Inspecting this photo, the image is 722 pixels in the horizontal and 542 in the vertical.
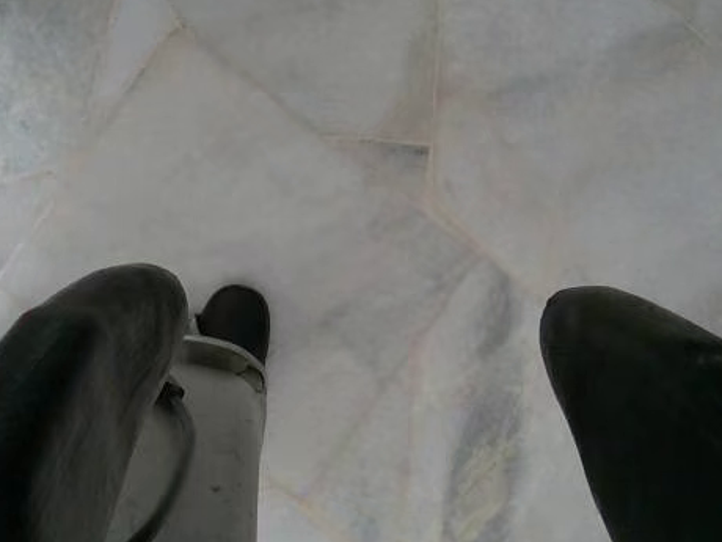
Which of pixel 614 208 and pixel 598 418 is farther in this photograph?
pixel 614 208

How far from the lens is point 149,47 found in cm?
60.6

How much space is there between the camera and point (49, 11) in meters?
0.590

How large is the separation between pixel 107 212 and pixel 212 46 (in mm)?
197

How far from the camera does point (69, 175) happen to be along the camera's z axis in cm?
59.8

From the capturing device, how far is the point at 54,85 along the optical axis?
0.593 metres

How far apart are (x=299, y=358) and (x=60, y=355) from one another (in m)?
0.584

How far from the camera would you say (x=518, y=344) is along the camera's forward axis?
26.54 inches

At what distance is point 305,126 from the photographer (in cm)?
63.3

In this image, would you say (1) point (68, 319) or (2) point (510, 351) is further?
(2) point (510, 351)

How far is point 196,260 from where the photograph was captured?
0.621 m

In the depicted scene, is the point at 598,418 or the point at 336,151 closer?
the point at 598,418

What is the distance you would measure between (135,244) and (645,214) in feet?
1.751

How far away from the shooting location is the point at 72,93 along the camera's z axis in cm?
59.6

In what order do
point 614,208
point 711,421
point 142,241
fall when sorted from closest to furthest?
1. point 711,421
2. point 142,241
3. point 614,208

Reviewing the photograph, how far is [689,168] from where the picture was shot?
69.8cm

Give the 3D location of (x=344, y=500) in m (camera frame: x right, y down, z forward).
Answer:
(-0.019, 0.237, 0.654)

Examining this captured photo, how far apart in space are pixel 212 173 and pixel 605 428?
0.577 metres

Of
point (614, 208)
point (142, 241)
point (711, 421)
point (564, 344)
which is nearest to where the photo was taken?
point (711, 421)

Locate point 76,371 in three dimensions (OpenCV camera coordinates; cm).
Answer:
(-3.0, 1.1, 6.4)

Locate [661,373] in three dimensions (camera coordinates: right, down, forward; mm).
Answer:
(34, 12, 75)

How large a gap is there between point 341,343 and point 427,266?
119 mm

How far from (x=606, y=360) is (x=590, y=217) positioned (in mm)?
635
